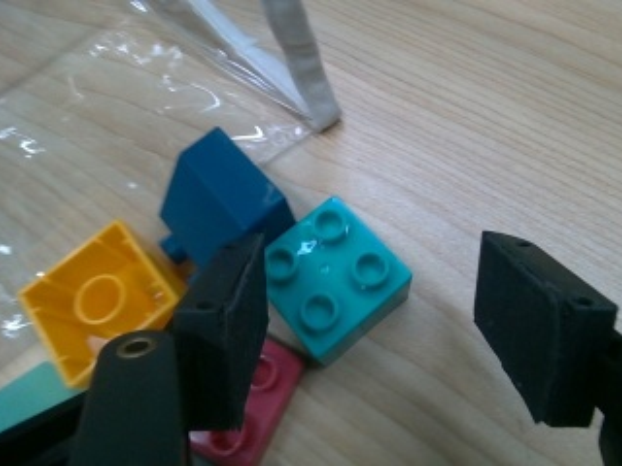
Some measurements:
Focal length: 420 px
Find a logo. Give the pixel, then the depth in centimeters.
I don't see any logo in this image.
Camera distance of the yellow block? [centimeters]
Approximately 11.2 centimetres.
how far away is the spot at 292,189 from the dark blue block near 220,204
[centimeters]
Approximately 3.9 centimetres.
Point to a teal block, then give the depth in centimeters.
339,274, 10.5 centimetres
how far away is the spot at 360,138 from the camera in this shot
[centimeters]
Approximately 14.4 centimetres.
